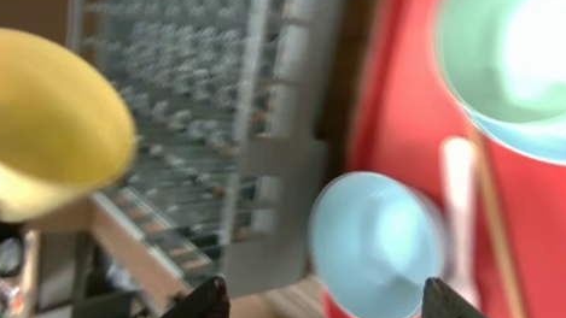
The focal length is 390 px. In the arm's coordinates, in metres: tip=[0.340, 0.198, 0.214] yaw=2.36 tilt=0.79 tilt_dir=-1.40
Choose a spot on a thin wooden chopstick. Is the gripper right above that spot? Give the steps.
Thin wooden chopstick: pixel (495, 221)
Where the gripper would land: (534, 204)
Offset right in the picture: about -0.025 m
Offset up in the picture: about -0.013 m
Picture right, in the arm's axes = (cos(yaw), sin(yaw)) = (cos(2.36), sin(2.36)) = (-0.710, 0.704)
Picture up, in the arm's axes = (-sin(yaw), cos(yaw)) = (-0.704, -0.710)
Move = offset right * picture right + offset up * picture up = -0.025 * (-0.710, 0.704) + (-0.013) * (-0.704, -0.710) = (0.027, -0.008) m
New position = tip + move = (0.340, 0.198) + (0.027, -0.008) = (0.367, 0.190) m
Length of the move = sqrt(0.027^2 + (-0.008)^2) = 0.028 m
Lined up (within 0.02 m)? 0.028 >= 0.02, so no
